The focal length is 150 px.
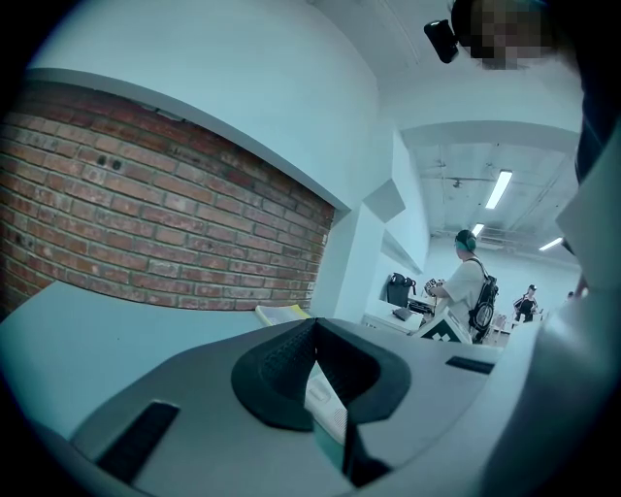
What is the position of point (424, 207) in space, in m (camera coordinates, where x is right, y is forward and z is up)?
(2.617, 2.864, 0.951)

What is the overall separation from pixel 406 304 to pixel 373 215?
6.969ft

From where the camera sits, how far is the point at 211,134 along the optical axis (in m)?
0.41

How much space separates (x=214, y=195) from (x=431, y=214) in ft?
15.54

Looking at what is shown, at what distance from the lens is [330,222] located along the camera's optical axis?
3.072 feet

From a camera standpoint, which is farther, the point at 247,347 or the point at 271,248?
the point at 271,248

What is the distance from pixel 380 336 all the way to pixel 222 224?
606mm

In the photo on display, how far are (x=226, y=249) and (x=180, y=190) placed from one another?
0.920 ft

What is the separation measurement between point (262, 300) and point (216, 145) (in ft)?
2.33

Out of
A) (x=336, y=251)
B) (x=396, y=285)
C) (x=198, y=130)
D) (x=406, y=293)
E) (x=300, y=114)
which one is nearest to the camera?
(x=198, y=130)

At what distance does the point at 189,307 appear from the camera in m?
0.45

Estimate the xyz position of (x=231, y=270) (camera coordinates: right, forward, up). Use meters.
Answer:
(-0.337, 0.563, -0.094)

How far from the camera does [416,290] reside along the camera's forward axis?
3822mm

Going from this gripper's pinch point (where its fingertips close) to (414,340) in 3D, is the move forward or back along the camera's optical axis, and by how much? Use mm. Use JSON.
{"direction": "back", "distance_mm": 45}

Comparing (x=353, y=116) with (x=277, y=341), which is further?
(x=353, y=116)

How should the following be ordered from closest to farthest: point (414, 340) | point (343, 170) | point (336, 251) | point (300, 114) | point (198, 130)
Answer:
point (414, 340) < point (198, 130) < point (300, 114) < point (343, 170) < point (336, 251)

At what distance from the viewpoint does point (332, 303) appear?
0.81 meters

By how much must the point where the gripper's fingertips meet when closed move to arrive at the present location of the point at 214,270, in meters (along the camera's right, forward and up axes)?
(-0.393, 0.406, -0.036)

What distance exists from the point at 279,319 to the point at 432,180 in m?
3.37

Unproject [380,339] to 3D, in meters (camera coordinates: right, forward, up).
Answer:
(0.039, 0.071, -0.052)

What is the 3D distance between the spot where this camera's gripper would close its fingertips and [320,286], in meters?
0.81

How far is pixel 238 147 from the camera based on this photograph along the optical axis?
19.38 inches

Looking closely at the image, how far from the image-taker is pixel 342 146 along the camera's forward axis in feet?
2.32

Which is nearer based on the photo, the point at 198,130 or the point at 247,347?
the point at 247,347

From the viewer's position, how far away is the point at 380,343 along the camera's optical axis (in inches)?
2.63

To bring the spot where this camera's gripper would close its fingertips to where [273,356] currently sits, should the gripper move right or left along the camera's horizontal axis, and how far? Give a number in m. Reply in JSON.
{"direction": "left", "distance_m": 0.028}

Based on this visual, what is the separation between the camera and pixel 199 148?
397 millimetres
